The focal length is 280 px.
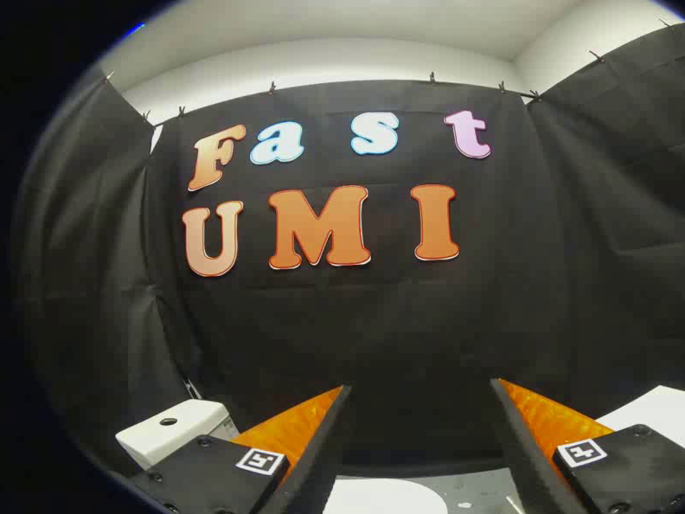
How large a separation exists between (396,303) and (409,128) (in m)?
0.868

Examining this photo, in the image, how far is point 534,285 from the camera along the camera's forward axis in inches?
36.52

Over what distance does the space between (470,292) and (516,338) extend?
294 mm

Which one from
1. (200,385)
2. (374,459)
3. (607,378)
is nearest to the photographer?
(607,378)

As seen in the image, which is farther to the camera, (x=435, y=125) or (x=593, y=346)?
(x=435, y=125)

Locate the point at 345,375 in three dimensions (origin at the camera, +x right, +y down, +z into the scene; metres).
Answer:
(-0.010, 0.511, 1.001)

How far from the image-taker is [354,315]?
101.8 centimetres

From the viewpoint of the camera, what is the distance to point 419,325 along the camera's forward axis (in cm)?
98.6

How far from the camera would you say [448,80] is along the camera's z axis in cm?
121.0

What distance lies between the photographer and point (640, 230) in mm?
573

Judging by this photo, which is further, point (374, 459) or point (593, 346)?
point (374, 459)

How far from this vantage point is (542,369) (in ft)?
2.801

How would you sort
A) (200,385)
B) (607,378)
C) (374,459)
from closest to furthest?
(607,378), (374,459), (200,385)

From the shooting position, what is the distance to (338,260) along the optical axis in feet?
3.428

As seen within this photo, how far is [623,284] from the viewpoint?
2.117 feet

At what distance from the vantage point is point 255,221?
3.631 feet

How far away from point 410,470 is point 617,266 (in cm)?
135.7

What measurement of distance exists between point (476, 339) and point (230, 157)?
140.0 centimetres

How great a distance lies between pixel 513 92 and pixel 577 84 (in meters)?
0.409

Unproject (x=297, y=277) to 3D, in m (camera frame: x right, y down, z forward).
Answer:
(-0.170, 0.084, 1.056)

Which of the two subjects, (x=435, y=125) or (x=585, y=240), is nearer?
(x=585, y=240)

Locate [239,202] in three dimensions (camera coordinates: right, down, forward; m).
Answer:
(-0.448, -0.259, 1.131)

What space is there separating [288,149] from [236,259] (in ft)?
1.864
